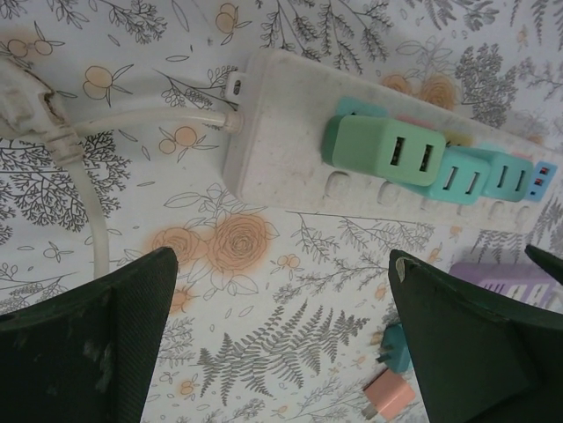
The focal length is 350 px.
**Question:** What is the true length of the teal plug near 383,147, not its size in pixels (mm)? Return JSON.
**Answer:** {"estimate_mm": 58}

